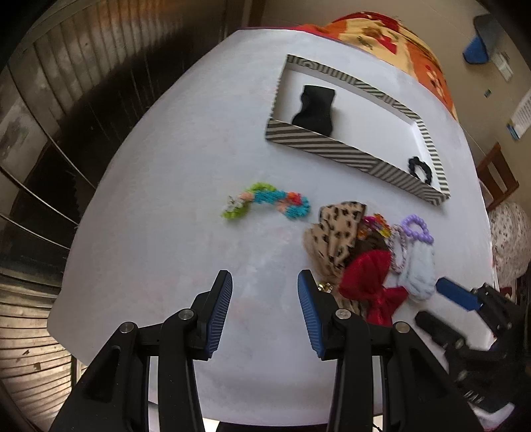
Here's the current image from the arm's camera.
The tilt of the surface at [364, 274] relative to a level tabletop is 15°.
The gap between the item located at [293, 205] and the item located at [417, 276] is 12.9 cm.
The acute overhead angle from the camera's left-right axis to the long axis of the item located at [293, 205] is 5°.
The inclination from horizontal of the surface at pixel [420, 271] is 16°.
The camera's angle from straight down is 23°.
